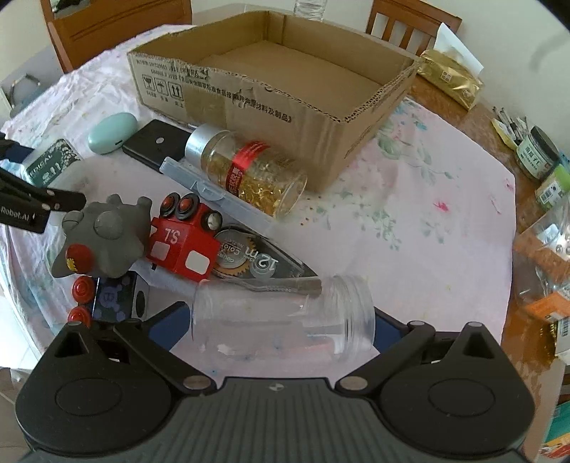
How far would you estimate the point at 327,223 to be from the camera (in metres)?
0.204

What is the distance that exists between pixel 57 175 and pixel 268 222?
0.602ft

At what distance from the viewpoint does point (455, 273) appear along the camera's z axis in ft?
0.629

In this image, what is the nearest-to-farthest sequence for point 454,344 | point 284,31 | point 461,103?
point 454,344 → point 284,31 → point 461,103

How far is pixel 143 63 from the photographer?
19.4 cm

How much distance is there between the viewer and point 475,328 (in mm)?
71

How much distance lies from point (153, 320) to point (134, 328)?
1.9 cm

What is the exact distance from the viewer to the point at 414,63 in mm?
237

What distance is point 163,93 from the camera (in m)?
0.218

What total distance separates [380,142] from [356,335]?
8.73 inches

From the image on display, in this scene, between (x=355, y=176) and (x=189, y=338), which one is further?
(x=355, y=176)

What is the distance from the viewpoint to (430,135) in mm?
279

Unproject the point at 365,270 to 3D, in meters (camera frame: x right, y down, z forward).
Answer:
(0.066, 0.020, 0.188)

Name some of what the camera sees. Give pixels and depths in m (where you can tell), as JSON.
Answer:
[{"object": "red toy train", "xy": [185, 245], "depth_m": 0.143}, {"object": "correction tape", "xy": [257, 259], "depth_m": 0.174}, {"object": "capsule bottle", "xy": [249, 167], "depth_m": 0.170}, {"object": "clear empty jar", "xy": [281, 317]}, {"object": "long clear plastic case", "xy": [214, 188]}]

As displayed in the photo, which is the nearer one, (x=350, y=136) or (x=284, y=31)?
(x=350, y=136)

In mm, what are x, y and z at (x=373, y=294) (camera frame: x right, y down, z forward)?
(70, 36, 179)

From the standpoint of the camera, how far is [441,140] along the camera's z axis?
0.277 metres

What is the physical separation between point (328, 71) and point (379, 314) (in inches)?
13.21
